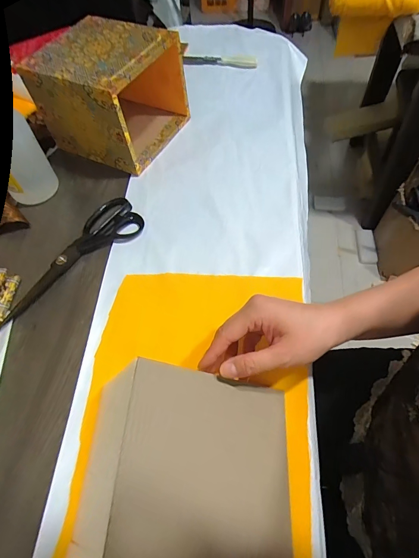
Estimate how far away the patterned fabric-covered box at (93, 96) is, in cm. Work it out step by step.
Opposite edges: (18, 75), (184, 75)
Real size ≈ 27.8 cm
Size in the image = 184 − 18 = 166 px
Focal length ≈ 330 px
Depth = focal length × real size ÷ size in the image = 330 × 27.8 ÷ 166 = 55.3 cm
